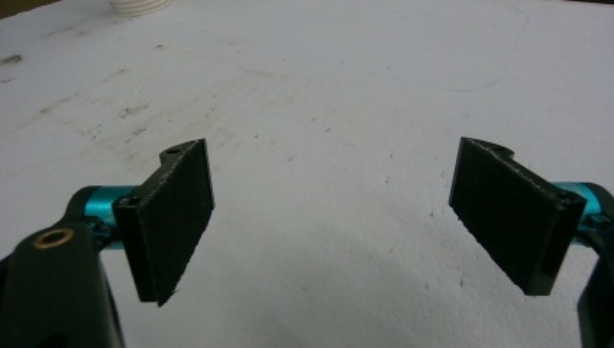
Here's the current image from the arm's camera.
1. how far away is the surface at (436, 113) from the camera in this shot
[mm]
200 mm
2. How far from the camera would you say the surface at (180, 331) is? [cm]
12.0 cm
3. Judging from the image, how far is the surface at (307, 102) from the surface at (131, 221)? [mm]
168 mm
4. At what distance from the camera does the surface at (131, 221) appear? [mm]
68 mm
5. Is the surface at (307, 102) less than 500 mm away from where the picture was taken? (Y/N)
Y
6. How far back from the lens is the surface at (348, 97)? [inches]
8.7 in
